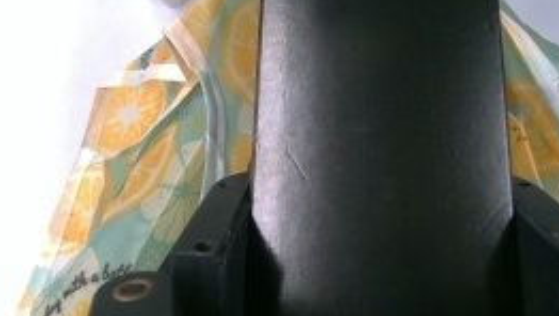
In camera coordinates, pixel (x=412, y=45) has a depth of 8 centimeters.
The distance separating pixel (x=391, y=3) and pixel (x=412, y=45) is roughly 1 centimeter.
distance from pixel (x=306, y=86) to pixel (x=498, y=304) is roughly 5 centimeters
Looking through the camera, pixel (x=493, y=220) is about 8 centimeters away.
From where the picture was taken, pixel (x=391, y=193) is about 8 centimeters away.
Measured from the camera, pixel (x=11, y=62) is 29 centimeters away.
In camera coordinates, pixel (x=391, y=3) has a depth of 8 centimeters.
